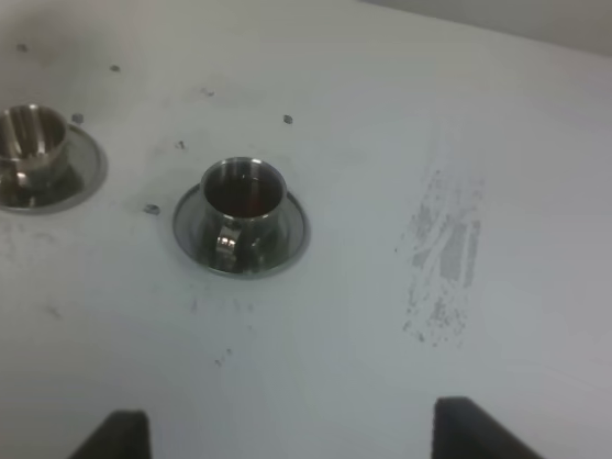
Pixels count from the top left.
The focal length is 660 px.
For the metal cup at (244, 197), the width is 1.9 in.
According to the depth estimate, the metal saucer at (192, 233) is 17.9 in from the camera.
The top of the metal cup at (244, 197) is 1.8 in above the table.
